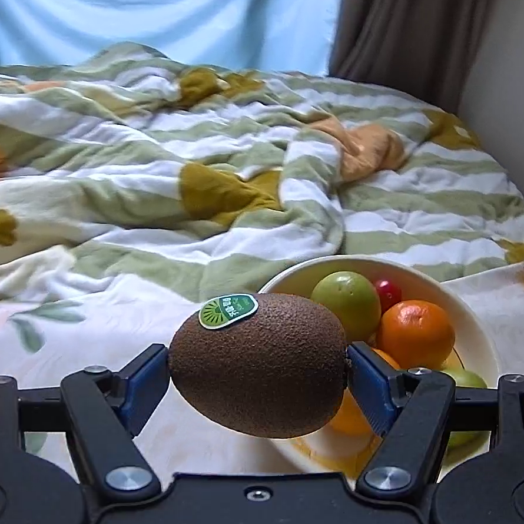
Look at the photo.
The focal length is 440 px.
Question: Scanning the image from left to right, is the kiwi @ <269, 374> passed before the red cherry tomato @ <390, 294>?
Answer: yes

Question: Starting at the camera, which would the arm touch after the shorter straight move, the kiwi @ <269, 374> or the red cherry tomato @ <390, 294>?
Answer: the kiwi

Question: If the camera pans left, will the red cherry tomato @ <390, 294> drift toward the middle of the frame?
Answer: no

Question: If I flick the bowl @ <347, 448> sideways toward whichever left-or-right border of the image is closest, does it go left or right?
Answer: right

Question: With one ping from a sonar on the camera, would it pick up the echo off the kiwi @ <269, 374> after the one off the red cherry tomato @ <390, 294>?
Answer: no

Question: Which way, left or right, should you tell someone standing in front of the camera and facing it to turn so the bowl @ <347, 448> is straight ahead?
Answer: left

